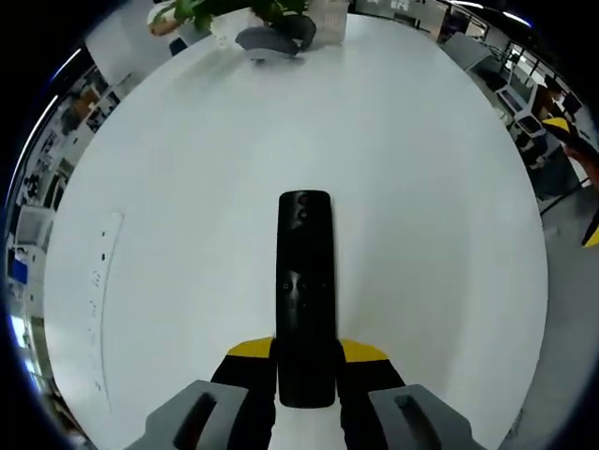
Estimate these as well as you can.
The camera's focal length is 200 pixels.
Query: For this image, determine the depth of point (193, 103). [cm]
Result: 21 centimetres
Query: Distance from camera to point (354, 147) minus distance to point (460, 321): what is it in cm?
Result: 5 centimetres
Query: Between point (325, 283) and point (201, 277), what's closest to the camera?
Result: point (325, 283)
Query: depth of point (169, 109)
[cm]
Result: 22 centimetres
